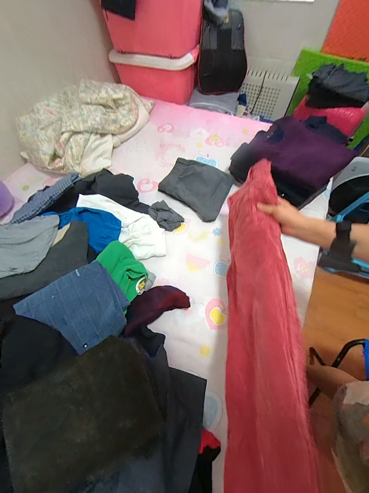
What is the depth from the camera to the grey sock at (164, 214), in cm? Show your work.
Edge pixels: (151, 204), (178, 228)
Actual size parallel to the image plane: about 15.0 cm
Size in the image = sqrt((178 - 151)^2 + (228 - 204)^2) = 36 px
Focal length: about 180 px
Distance = focal length * actual size / size in the image = 180 * 15.0 / 36 = 75.0 cm
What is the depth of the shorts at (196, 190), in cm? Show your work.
Edge pixels: (172, 168), (223, 204)
Actual size parallel to the image plane: about 28.6 cm
Size in the image = sqrt((223 - 172)^2 + (204 - 168)^2) = 62 px
Distance = focal length * actual size / size in the image = 180 * 28.6 / 62 = 83.0 cm
